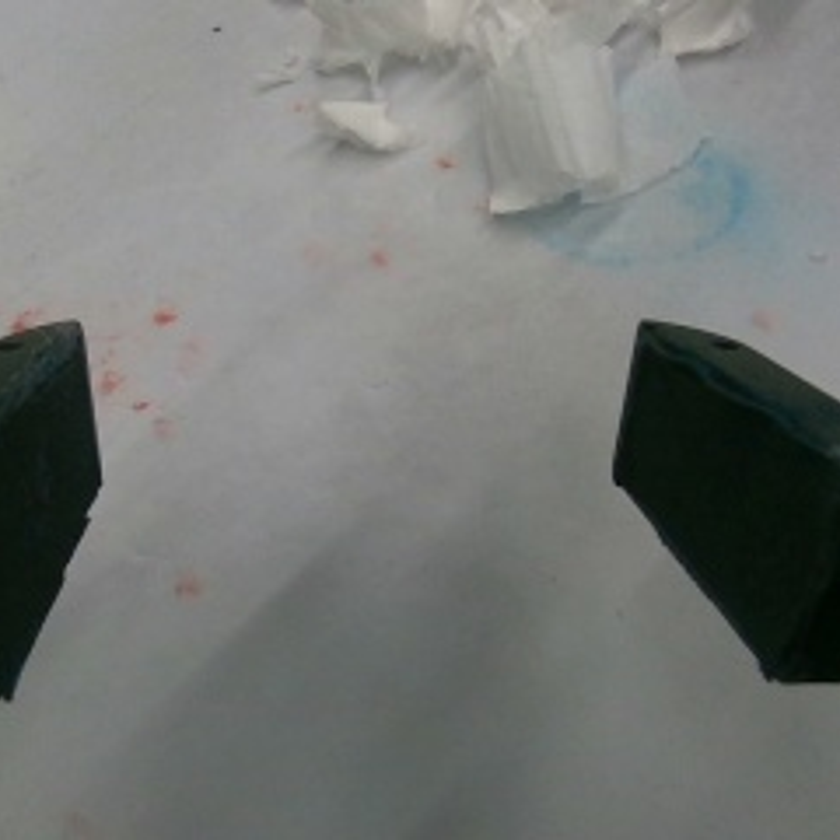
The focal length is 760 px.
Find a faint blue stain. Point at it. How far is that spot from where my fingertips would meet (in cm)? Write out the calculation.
Where the fingertips would meet: pixel (352, 387), depth: about 10.8 cm
Faint blue stain: pixel (691, 211), depth: about 14.8 cm
Forward = object depth - fingertip depth = 14.8 - 10.8 = 4.0 cm
Right of the fingertips: about 6.8 cm
Down from the fingertips: about -3.6 cm
Total distance = sqrt(forward^2 + right^2 + down^2) = sqrt(4.0^2 + 6.8^2 + (-3.6)^2) = 8.7 cm
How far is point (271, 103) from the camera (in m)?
0.19
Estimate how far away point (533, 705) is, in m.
0.11
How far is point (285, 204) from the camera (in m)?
0.17
